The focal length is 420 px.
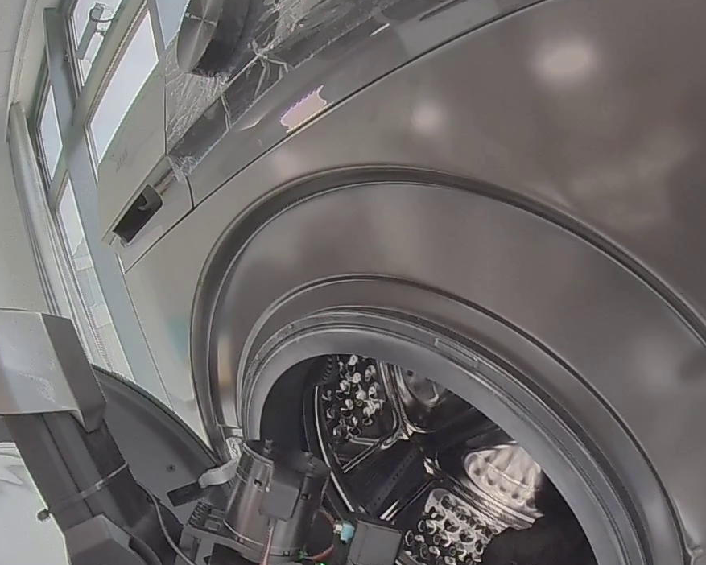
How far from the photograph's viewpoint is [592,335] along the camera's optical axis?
12.9 centimetres

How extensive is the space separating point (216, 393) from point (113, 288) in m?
2.381

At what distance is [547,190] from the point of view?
129mm

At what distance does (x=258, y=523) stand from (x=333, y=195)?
177 mm

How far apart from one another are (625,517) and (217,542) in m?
0.212

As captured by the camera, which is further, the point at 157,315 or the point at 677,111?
the point at 157,315

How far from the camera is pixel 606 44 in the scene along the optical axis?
10.5 cm

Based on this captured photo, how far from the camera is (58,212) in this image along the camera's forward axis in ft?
10.496

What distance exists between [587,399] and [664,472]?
0.134ft

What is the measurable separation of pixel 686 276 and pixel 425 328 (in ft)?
0.340

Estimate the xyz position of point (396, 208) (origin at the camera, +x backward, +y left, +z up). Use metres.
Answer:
(-0.174, -0.017, 0.030)

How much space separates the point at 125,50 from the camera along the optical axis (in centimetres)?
186.7

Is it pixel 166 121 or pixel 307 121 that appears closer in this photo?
pixel 307 121

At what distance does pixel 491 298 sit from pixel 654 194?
69 mm

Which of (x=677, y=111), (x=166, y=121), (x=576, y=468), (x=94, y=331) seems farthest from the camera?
(x=94, y=331)

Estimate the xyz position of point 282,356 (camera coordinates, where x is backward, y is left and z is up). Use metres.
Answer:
(-0.261, 0.045, -0.046)

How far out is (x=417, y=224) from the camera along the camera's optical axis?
0.169m

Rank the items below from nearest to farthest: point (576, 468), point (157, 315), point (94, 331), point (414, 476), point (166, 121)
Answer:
point (576, 468) → point (166, 121) → point (157, 315) → point (414, 476) → point (94, 331)

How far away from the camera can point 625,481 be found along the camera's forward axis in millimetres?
130

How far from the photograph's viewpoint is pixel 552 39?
0.378 ft

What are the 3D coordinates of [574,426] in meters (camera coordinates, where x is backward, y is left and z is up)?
(-0.141, -0.086, -0.053)

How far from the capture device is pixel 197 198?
271 mm

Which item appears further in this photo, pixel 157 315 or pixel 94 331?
pixel 94 331
